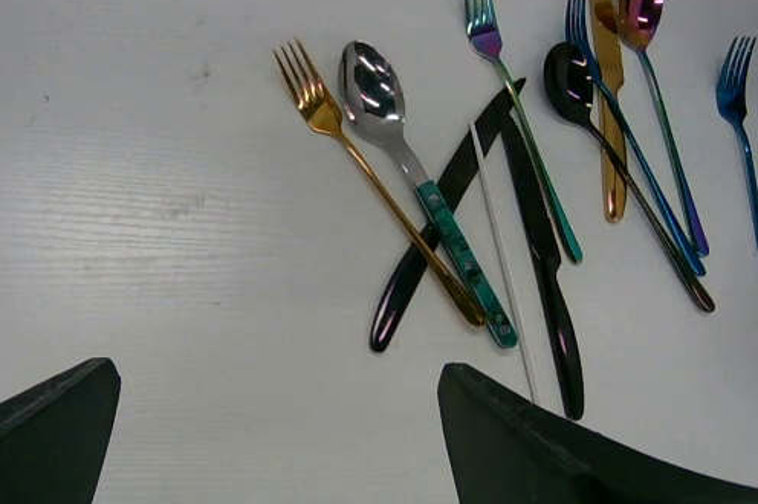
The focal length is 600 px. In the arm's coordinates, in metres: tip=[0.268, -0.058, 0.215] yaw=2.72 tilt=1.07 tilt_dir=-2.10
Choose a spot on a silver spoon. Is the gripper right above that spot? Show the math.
Silver spoon: pixel (375, 90)
Spot straight below the gripper: (223, 395)
Offset right in the picture ≈ 0.083 m
Offset up in the picture ≈ 0.183 m
Picture right, in the arm's axes = (cos(yaw), sin(yaw)) = (cos(2.72), sin(2.72)) = (-0.912, 0.409)
Picture up, in the arm's axes = (-sin(yaw), cos(yaw)) = (-0.409, -0.912)
Move = offset right * picture right + offset up * picture up = 0.083 * (-0.912, 0.409) + 0.183 * (-0.409, -0.912) = (-0.151, -0.133) m
Target = tip + move = (0.268, -0.058) + (-0.151, -0.133) = (0.117, -0.191) m
Length of the move = sqrt((-0.151)^2 + (-0.133)^2) = 0.201 m
Lined up (within 0.02 m)? 0.201 >= 0.02, so no
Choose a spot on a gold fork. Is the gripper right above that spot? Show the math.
Gold fork: pixel (323, 116)
Spot straight below the gripper: (223, 395)
Offset right in the picture ≈ 0.056 m
Offset up in the picture ≈ 0.172 m
Picture right, in the arm's axes = (cos(yaw), sin(yaw)) = (cos(2.72), sin(2.72)) = (-0.912, 0.409)
Picture up, in the arm's axes = (-sin(yaw), cos(yaw)) = (-0.409, -0.912)
Move = offset right * picture right + offset up * picture up = 0.056 * (-0.912, 0.409) + 0.172 * (-0.409, -0.912) = (-0.121, -0.134) m
Target = tip + move = (0.268, -0.058) + (-0.121, -0.134) = (0.147, -0.192) m
Length of the move = sqrt((-0.121)^2 + (-0.134)^2) = 0.181 m
Lined up (within 0.02 m)? 0.181 >= 0.02, so no
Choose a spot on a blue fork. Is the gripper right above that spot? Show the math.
Blue fork: pixel (749, 159)
Spot straight below the gripper: (223, 395)
Offset right in the picture ≈ 0.371 m
Offset up in the picture ≈ 0.172 m
Picture right, in the arm's axes = (cos(yaw), sin(yaw)) = (cos(2.72), sin(2.72)) = (-0.912, 0.409)
Picture up, in the arm's axes = (-sin(yaw), cos(yaw)) = (-0.409, -0.912)
Move = offset right * picture right + offset up * picture up = 0.371 * (-0.912, 0.409) + 0.172 * (-0.409, -0.912) = (-0.409, -0.005) m
Target = tip + move = (0.268, -0.058) + (-0.409, -0.005) = (-0.141, -0.063) m
Length of the move = sqrt((-0.409)^2 + (-0.005)^2) = 0.409 m
Lined up (within 0.02 m)? 0.409 >= 0.02, so no
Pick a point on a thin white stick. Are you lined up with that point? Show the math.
Thin white stick: pixel (503, 266)
Spot straight below the gripper: (223, 395)
Offset right in the picture ≈ 0.175 m
Offset up in the picture ≈ 0.083 m
Picture right, in the arm's axes = (cos(yaw), sin(yaw)) = (cos(2.72), sin(2.72)) = (-0.912, 0.409)
Picture up, in the arm's axes = (-sin(yaw), cos(yaw)) = (-0.409, -0.912)
Move = offset right * picture right + offset up * picture up = 0.175 * (-0.912, 0.409) + 0.083 * (-0.409, -0.912) = (-0.194, -0.004) m
Target = tip + move = (0.268, -0.058) + (-0.194, -0.004) = (0.074, -0.062) m
Length of the move = sqrt((-0.194)^2 + (-0.004)^2) = 0.194 m
Lined up (within 0.02 m)? 0.194 >= 0.02, so no
